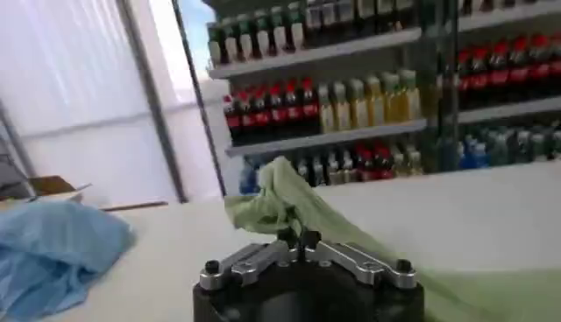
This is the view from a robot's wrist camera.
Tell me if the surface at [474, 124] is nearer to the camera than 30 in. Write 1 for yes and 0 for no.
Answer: 0
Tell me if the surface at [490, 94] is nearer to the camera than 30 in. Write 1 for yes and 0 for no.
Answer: 0
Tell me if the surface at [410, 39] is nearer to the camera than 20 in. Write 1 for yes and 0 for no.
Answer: 0
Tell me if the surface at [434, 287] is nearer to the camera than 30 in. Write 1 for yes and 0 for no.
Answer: 1
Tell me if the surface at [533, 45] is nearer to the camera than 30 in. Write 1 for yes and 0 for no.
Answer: 0
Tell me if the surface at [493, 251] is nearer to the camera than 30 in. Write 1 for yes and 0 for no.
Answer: 1
